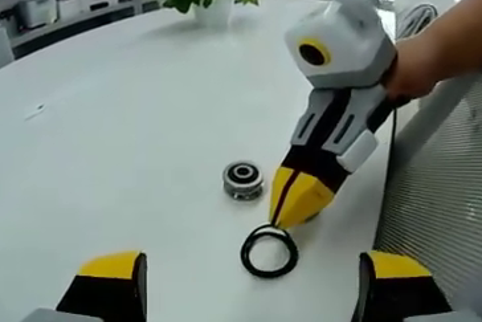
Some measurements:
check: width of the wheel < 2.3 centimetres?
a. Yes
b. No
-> b
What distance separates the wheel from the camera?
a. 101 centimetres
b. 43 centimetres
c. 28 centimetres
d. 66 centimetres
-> c
